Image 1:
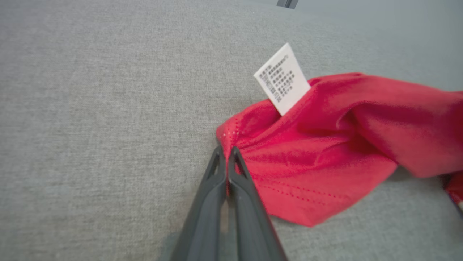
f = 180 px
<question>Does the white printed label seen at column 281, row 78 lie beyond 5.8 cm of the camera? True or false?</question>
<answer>True</answer>
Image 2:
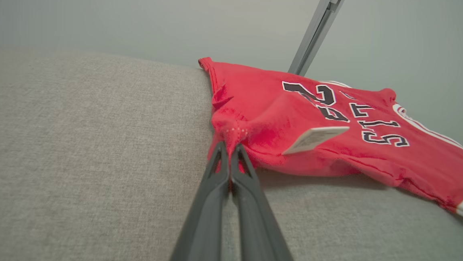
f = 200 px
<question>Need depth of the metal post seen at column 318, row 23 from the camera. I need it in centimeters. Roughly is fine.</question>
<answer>56 cm</answer>
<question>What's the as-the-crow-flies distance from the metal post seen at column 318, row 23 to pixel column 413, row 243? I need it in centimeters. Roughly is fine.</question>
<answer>58 cm</answer>
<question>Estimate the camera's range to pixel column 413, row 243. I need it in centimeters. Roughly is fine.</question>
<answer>15 cm</answer>
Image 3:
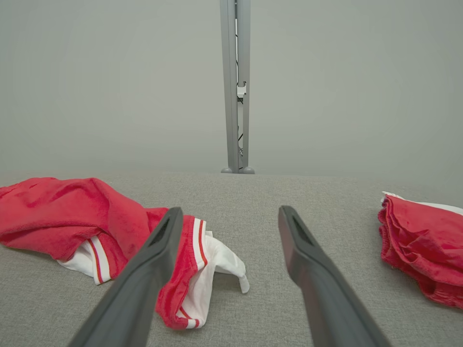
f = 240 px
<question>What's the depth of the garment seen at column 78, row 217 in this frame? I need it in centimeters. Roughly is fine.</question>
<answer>27 cm</answer>
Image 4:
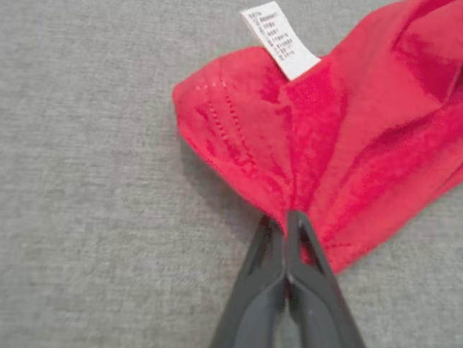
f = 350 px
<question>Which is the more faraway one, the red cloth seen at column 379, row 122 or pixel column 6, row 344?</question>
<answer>The red cloth seen at column 379, row 122</answer>
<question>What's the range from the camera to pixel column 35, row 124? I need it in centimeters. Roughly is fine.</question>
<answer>13 cm</answer>
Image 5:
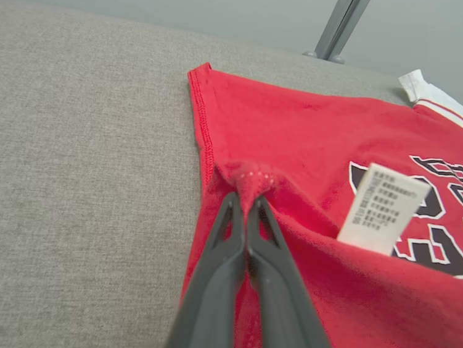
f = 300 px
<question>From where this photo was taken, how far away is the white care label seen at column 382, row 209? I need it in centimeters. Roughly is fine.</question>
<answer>11 cm</answer>
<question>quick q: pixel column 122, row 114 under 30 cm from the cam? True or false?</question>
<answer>True</answer>
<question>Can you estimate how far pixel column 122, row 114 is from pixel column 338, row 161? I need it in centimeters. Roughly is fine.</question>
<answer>17 cm</answer>
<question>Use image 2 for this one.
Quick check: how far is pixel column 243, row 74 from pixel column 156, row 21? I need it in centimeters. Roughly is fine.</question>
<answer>37 cm</answer>
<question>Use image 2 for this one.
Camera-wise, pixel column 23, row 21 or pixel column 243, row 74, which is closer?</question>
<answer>Pixel column 243, row 74</answer>
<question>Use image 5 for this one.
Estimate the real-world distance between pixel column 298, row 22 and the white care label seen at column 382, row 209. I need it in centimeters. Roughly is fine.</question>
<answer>61 cm</answer>
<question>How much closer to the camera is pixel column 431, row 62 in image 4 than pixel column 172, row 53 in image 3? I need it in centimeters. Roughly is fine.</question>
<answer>53 cm</answer>
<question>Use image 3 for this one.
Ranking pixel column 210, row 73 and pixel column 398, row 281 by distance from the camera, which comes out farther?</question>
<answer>Pixel column 210, row 73</answer>
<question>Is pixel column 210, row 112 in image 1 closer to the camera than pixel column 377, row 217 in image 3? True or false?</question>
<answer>True</answer>
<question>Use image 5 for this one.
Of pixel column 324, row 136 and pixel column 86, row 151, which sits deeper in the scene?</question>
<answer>Pixel column 324, row 136</answer>
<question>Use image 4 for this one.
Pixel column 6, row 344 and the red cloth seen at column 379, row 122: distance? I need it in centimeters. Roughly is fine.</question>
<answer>13 cm</answer>
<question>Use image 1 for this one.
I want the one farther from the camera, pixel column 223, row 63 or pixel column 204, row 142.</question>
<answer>Pixel column 223, row 63</answer>
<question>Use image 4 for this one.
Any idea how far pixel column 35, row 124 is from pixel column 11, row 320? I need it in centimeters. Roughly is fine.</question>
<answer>7 cm</answer>
